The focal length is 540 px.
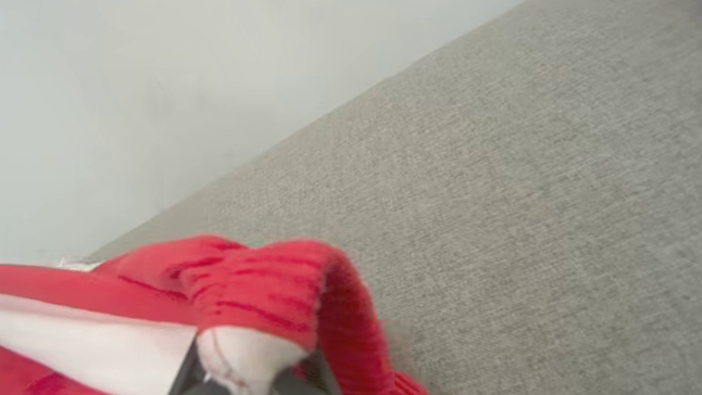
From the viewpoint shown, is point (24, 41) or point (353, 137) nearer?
point (353, 137)

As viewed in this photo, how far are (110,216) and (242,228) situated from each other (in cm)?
34.6

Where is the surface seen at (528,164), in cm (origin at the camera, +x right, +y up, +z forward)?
(5.7, 1.0, 18.7)

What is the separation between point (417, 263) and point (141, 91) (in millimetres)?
376

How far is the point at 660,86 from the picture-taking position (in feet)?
0.614

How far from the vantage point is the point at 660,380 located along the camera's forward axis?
0.117 m

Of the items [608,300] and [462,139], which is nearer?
[608,300]

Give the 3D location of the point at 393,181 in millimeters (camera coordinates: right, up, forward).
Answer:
(16, 6, 215)

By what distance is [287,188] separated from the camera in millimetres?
255

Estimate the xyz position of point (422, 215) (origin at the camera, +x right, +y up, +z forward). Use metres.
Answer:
(0.024, -0.007, 0.190)

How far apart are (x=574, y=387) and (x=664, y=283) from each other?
0.033m

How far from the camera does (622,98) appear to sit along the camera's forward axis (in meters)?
0.192

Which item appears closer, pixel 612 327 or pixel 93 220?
pixel 612 327

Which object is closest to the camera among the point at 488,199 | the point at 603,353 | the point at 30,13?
the point at 603,353

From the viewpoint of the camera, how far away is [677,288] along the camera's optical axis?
0.131 metres

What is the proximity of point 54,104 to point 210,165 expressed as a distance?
0.150 metres

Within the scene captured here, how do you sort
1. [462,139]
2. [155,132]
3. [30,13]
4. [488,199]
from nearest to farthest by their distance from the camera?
1. [488,199]
2. [462,139]
3. [30,13]
4. [155,132]

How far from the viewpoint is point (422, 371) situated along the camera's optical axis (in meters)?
0.142

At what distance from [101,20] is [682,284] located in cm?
44.0

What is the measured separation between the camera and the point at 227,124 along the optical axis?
49.0 centimetres

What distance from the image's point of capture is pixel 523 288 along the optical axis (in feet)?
0.489

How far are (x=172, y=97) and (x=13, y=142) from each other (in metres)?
0.164

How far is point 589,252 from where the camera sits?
0.488ft
